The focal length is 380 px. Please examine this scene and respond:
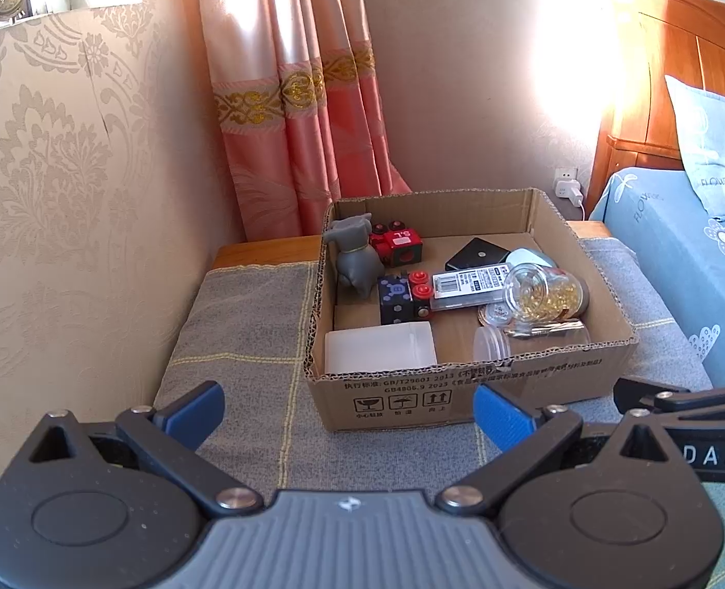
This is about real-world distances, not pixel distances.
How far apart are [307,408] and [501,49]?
1046 mm

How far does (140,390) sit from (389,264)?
0.956ft

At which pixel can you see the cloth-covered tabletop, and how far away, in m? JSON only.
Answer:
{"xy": [245, 328], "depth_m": 0.375}

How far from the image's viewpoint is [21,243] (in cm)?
18.5

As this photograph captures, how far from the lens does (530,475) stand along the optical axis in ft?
0.22

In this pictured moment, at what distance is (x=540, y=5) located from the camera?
757mm

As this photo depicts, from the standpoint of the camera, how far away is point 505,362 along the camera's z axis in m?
0.24

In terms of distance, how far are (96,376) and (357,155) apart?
604 millimetres

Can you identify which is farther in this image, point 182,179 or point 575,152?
point 575,152

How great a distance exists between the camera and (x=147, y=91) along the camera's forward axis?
331mm

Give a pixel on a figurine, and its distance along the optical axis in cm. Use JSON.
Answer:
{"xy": [353, 257], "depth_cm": 36.2}

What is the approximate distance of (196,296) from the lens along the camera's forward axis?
1.509ft

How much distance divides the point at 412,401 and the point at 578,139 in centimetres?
115.7

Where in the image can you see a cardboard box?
(467, 397)

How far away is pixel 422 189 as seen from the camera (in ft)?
3.74

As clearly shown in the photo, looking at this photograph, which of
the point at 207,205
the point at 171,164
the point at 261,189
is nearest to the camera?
the point at 171,164

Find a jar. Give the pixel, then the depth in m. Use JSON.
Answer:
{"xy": [544, 293], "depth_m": 0.298}

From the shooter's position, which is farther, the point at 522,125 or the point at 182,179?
the point at 522,125

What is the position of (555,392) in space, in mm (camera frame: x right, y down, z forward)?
(150, 76, 265)

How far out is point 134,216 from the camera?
332mm

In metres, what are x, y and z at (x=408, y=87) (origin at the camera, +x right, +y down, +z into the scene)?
(0.129, -0.566, 0.940)

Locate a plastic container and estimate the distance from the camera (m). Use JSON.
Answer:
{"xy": [379, 348], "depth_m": 0.286}
